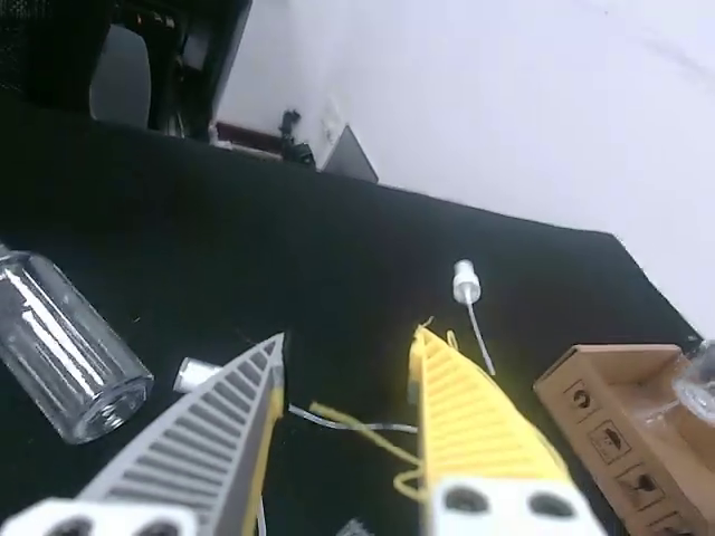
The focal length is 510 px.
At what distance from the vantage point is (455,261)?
48.7 centimetres

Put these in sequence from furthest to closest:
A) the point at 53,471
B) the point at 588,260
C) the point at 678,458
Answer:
the point at 588,260 > the point at 678,458 > the point at 53,471

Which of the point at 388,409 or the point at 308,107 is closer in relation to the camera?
the point at 388,409

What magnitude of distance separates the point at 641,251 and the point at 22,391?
75.3 centimetres

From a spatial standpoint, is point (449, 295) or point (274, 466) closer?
point (274, 466)

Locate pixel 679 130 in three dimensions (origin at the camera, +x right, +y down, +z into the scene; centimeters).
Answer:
(46.0, -18.0, 69.6)

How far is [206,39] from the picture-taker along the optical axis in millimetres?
1695

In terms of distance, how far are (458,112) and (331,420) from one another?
935 millimetres

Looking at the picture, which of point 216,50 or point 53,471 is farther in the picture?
point 216,50

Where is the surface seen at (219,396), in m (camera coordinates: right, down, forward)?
(-0.025, 0.027, 0.100)

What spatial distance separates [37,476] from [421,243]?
14.06 inches

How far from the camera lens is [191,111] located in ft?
6.075

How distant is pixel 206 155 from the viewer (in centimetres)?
43.7

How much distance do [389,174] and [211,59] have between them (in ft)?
2.764

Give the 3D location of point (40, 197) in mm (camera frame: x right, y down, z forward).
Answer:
(-193, -41, 325)

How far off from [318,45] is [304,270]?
1.476 meters

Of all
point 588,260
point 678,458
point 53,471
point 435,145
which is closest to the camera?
point 53,471

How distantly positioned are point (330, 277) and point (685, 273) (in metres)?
0.539

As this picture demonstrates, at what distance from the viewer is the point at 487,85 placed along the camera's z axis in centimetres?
102.5

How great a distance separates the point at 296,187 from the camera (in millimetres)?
462

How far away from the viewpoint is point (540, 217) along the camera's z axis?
2.888 ft

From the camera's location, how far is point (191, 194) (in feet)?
1.281

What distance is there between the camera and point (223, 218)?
38.6 cm
